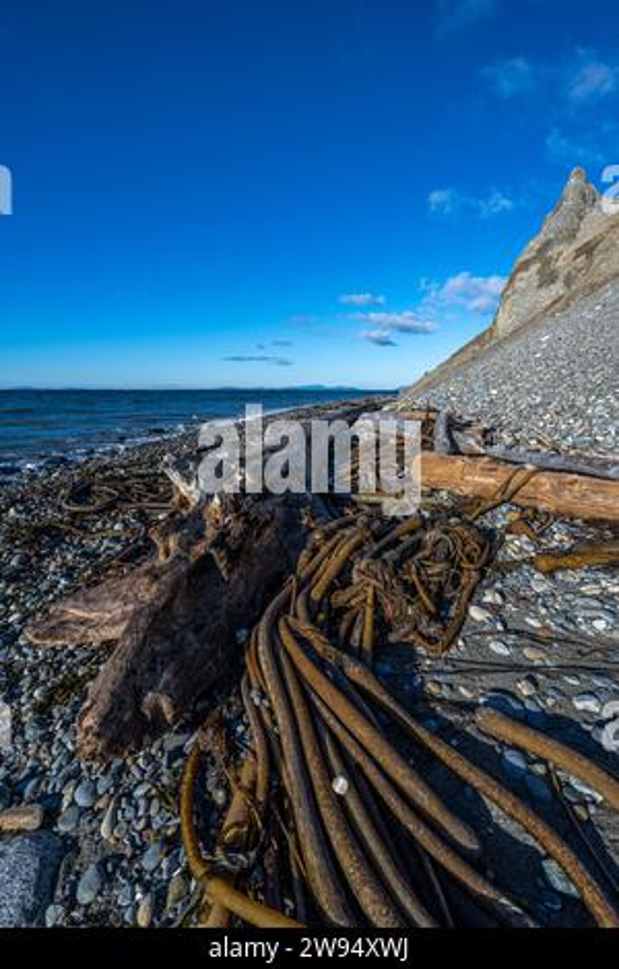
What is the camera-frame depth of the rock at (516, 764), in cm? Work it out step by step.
Edge pixels: (504, 750), (524, 777)
Physical size parallel to the image plane: about 23.0 cm
Apparent size = sqrt((524 - 504)^2 + (777 - 750)^2) = 34 px
Focal length: about 490 px
Distance from the camera = focal length * physical size / apparent size = 490 * 23.0 / 34 = 331.5 cm
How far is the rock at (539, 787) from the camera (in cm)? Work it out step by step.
Edge pixels: (526, 773), (550, 802)
Physical size parallel to the image plane: about 24.2 cm
Apparent size = sqrt((550 - 526)^2 + (802 - 773)^2) = 38 px
Distance from the camera = focal length * physical size / apparent size = 490 * 24.2 / 38 = 312.1 cm
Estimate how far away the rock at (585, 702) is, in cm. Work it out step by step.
Edge pixels: (571, 701), (602, 705)
Physical size parallel to the image plane: about 23.5 cm
Apparent size = sqrt((602 - 571)^2 + (705 - 701)^2) = 31 px
Distance from the camera = focal length * physical size / apparent size = 490 * 23.5 / 31 = 371.5 cm
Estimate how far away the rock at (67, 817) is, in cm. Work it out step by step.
Edge pixels: (76, 805), (62, 833)
Physical size parallel to the image plane: about 21.7 cm
Apparent size = sqrt((76 - 62)^2 + (833 - 805)^2) = 31 px
Distance from the camera = focal length * physical size / apparent size = 490 * 21.7 / 31 = 343.0 cm
